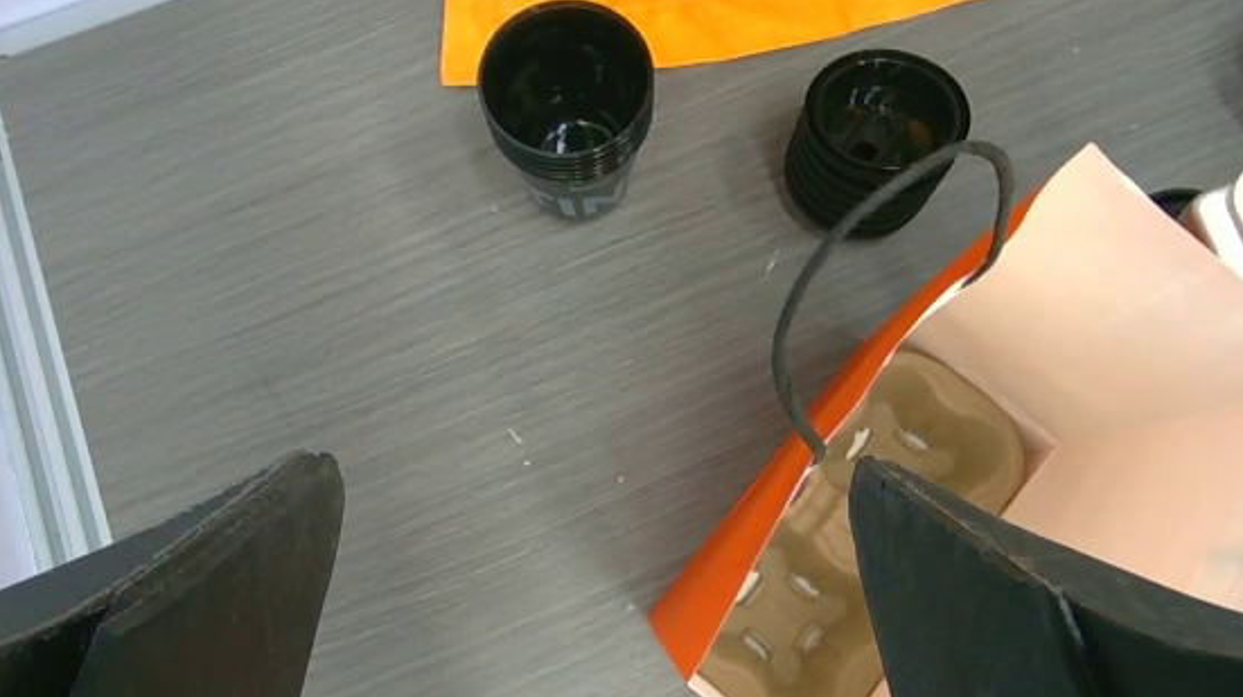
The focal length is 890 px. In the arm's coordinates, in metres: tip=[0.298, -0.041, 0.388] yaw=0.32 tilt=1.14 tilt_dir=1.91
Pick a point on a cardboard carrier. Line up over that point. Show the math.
Cardboard carrier: at (1111, 395)
Going straight down, the gripper lands at: (623, 560)
Offset right in the image ≈ 0.207 m
Offset up in the image ≈ 0.059 m
Image right, in the arm's axes = (cos(yaw), sin(yaw)) = (cos(0.32), sin(0.32)) = (0.949, 0.315)
Image up, in the arm's axes = (-sin(yaw), cos(yaw)) = (-0.315, 0.949)
Move = offset right × image right + offset up × image up = 0.207 × (0.949, 0.315) + 0.059 × (-0.315, 0.949) = (0.178, 0.121) m
New position = tip + move = (0.298, -0.041) + (0.178, 0.121) = (0.476, 0.080) m
Distance to move = √(0.178² + 0.121²) = 0.215 m
Already lined up (within 0.02 m)? 0.215 ≥ 0.02, so no
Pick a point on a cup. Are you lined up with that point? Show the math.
Cup: at (562, 80)
Going straight down, the gripper lands at: (623, 560)
Offset right in the image ≈ -0.030 m
Offset up in the image ≈ 0.259 m
Image right, in the arm's axes = (cos(yaw), sin(yaw)) = (cos(0.32), sin(0.32)) = (0.949, 0.315)
Image up, in the arm's axes = (-sin(yaw), cos(yaw)) = (-0.315, 0.949)
Move = offset right × image right + offset up × image up = -0.030 × (0.949, 0.315) + 0.259 × (-0.315, 0.949) = (-0.110, 0.236) m
New position = tip + move = (0.298, -0.041) + (-0.110, 0.236) = (0.188, 0.195) m
Distance to move = √((-0.110)² + 0.236²) = 0.260 m
Lined up (within 0.02 m)? 0.260 ≥ 0.02, so no
